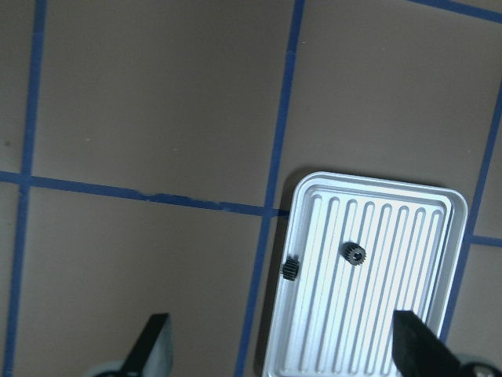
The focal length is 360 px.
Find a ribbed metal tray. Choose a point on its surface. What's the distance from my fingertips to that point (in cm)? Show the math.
Where the fingertips would meet: at (279, 320), depth ≈ 16.0 cm
Ribbed metal tray: at (332, 325), depth ≈ 41.3 cm
Forward = object depth − fingertip depth = 41.3 − 16.0 = 25.3 cm
Right of the fingertips ≈ 7.8 cm
Down from the fingertips ≈ 9.7 cm
Distance = √(forward² + right² + down²) = √(25.3² + 7.8² + 9.7²) = 28.2 cm
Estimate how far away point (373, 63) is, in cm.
37.7
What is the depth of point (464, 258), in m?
0.422
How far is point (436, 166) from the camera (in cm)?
40.2
